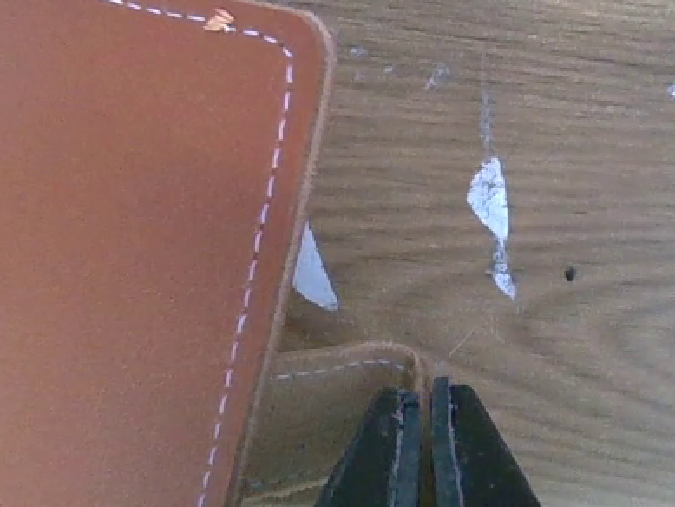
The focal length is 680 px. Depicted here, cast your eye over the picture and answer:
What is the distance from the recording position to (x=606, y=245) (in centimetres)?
10.7

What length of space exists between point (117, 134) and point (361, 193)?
0.040m

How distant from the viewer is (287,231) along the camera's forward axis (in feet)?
0.264

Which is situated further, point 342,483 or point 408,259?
point 408,259

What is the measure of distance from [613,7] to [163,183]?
2.89 inches

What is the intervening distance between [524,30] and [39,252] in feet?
0.252

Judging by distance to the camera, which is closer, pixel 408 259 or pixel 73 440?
pixel 73 440

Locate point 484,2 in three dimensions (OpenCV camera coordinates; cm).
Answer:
(2.3, -4.0, 10.4)

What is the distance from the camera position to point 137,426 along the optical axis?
0.279 feet

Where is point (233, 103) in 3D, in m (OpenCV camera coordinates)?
(-0.012, -0.018, 0.083)

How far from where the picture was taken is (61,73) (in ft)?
0.301

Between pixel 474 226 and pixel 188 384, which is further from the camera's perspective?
pixel 474 226

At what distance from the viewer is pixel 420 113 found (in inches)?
4.25

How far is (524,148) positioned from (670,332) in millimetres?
39

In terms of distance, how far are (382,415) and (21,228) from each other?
5.1 centimetres

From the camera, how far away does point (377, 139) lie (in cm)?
10.9

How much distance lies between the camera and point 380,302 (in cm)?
11.3

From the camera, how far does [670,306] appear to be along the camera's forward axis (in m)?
0.107

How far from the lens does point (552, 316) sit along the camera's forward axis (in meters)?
0.110

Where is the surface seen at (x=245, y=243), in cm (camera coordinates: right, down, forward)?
(-1.0, -0.1, 8.1)

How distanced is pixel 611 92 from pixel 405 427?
6.2cm
